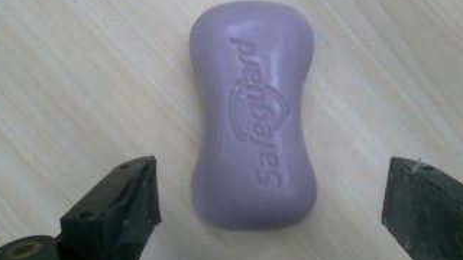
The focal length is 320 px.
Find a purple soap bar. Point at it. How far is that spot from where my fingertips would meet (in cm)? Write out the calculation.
Where the fingertips would meet: at (266, 171), depth ≈ 11.2 cm
Purple soap bar: at (253, 192), depth ≈ 11.4 cm
Ahead = object depth - fingertip depth = 11.4 - 11.2 = 0.2 cm
Right of the fingertips ≈ -0.4 cm
Down from the fingertips ≈ 0.8 cm
Total distance = sqrt(ahead^2 + right^2 + down^2) = sqrt(0.2^2 + (-0.4)^2 + 0.8^2) = 0.9 cm
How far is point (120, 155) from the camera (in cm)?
15.1
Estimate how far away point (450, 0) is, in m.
0.158
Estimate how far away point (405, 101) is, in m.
0.156
